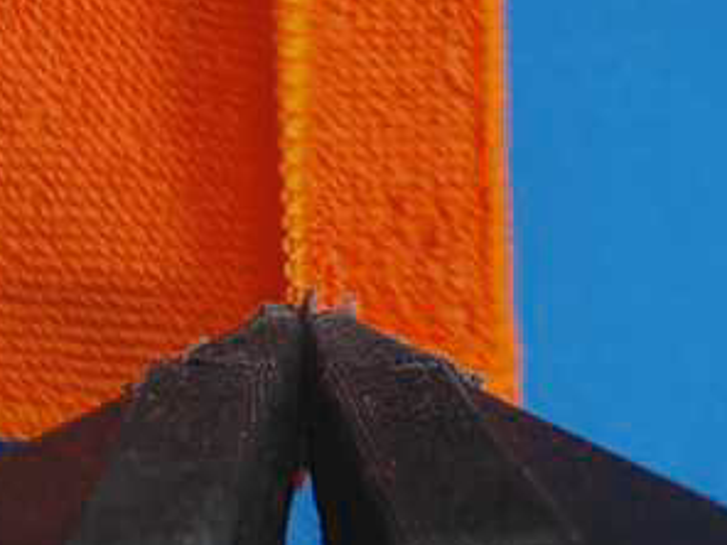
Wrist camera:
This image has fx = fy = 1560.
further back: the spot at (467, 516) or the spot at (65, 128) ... the spot at (65, 128)
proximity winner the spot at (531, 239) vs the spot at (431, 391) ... the spot at (431, 391)
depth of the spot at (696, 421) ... 20 cm
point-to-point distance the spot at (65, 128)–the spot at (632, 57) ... 7 cm
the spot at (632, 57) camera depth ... 21 cm
